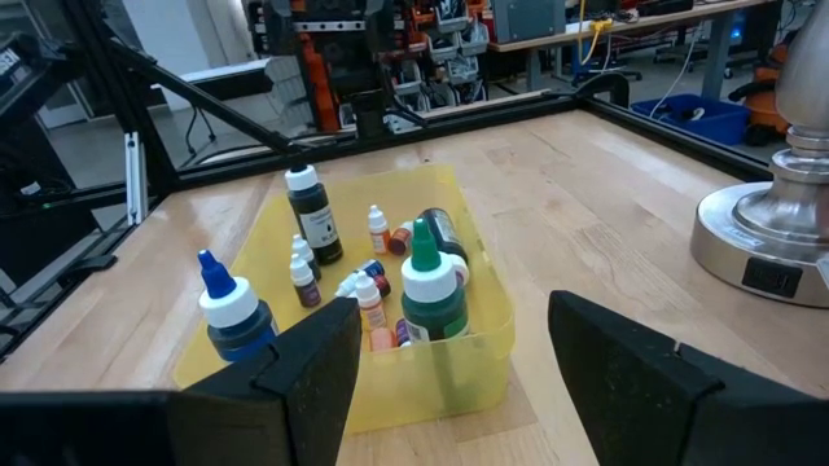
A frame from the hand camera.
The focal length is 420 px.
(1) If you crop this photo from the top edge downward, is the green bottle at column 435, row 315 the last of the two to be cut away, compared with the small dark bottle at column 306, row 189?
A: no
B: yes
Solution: B
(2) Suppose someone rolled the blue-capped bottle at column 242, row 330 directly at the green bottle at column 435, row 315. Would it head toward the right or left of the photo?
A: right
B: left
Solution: A
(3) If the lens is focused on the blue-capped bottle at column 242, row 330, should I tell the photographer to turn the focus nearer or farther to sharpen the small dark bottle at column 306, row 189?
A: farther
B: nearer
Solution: A
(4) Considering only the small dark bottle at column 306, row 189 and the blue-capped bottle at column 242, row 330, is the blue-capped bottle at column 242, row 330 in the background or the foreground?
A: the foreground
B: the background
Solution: A
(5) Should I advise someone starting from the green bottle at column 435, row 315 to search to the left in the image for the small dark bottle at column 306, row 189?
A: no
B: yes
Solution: B
